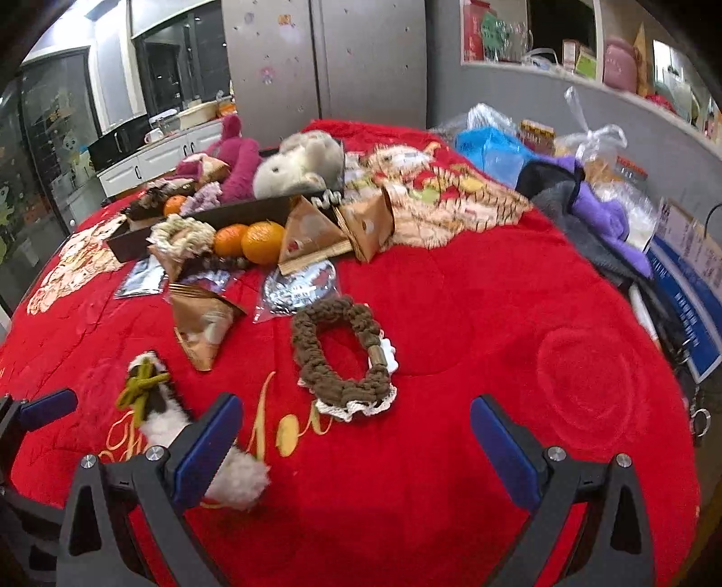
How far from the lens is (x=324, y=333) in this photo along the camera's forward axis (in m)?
0.172

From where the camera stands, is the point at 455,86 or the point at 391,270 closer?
the point at 391,270

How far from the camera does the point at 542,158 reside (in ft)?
0.911

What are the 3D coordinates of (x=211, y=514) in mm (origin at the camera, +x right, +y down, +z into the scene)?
(-73, 102, 99)

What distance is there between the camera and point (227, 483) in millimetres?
92

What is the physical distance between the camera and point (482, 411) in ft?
0.319

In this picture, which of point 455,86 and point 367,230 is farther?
point 455,86

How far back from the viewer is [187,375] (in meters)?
0.155

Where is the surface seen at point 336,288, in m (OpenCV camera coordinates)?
(-0.013, -0.016, 0.192)

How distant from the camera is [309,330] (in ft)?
0.509

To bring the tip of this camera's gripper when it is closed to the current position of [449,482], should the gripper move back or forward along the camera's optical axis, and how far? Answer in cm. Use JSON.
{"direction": "back", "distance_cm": 2.1}

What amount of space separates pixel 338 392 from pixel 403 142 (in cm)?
47.8

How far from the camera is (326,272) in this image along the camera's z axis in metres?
0.201

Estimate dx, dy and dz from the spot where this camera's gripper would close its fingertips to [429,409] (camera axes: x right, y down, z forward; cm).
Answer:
(3.8, 1.4, 0.5)

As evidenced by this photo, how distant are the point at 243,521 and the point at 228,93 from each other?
6.903 feet

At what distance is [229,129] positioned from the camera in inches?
12.05

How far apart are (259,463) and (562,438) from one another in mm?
159

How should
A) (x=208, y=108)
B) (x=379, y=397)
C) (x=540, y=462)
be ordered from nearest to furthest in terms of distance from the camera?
1. (x=540, y=462)
2. (x=379, y=397)
3. (x=208, y=108)

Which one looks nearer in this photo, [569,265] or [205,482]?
[205,482]

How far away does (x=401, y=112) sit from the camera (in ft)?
3.421

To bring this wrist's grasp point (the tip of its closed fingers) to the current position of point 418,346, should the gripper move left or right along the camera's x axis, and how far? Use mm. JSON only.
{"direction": "right", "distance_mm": 37}

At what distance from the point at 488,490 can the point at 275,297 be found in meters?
0.178

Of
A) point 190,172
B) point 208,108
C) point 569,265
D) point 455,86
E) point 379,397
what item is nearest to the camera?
point 379,397

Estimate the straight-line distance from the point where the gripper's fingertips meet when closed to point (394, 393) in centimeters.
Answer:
2.0

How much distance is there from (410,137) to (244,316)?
0.494 metres

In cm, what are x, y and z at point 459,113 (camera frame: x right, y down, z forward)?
(42.8, -81.5, 86.5)

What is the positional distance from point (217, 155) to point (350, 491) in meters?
0.405
